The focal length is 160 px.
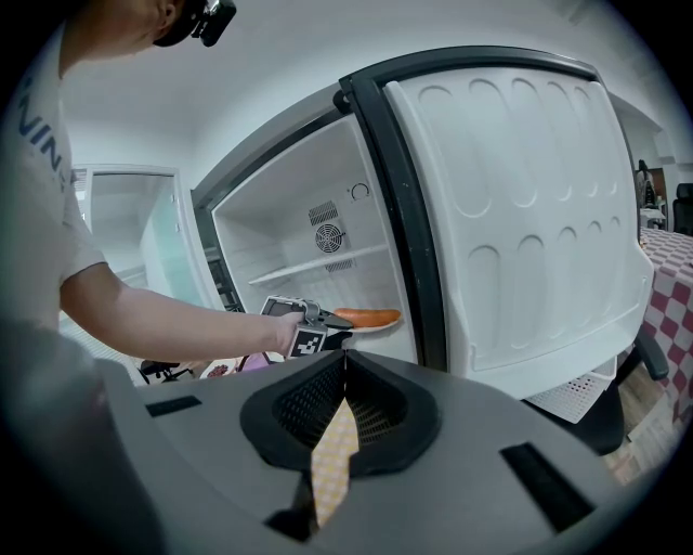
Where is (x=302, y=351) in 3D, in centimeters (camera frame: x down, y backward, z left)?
(12.8, -25.0, 7.4)

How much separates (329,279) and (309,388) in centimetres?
42.3

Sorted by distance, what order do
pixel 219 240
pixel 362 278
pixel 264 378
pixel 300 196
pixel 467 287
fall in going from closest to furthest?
pixel 264 378, pixel 467 287, pixel 219 240, pixel 300 196, pixel 362 278

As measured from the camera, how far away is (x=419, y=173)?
0.126 meters

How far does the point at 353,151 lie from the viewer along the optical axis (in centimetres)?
23.9

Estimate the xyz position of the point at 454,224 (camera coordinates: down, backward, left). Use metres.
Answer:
(-0.046, -0.136, -0.101)

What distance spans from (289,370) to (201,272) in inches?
70.03

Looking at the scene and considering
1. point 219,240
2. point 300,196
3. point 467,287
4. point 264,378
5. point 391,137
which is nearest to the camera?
point 264,378

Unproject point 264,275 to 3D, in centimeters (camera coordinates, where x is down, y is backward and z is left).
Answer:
(0.5, -41.0, 22.0)

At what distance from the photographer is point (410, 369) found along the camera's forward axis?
0.253ft

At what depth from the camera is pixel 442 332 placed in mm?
163

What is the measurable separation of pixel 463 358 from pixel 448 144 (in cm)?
20.1

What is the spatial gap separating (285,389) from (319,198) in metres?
0.431

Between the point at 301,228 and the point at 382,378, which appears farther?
the point at 301,228

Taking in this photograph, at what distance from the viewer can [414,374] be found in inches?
2.82

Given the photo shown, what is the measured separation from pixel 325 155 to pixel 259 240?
11.36 inches

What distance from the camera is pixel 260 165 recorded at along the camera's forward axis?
0.217 m

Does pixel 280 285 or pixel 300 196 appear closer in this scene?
pixel 300 196

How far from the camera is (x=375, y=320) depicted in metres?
0.363

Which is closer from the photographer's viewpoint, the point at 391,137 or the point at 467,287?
the point at 391,137

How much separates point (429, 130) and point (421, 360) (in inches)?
9.92

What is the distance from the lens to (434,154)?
11.5 centimetres

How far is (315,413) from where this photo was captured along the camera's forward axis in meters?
0.074
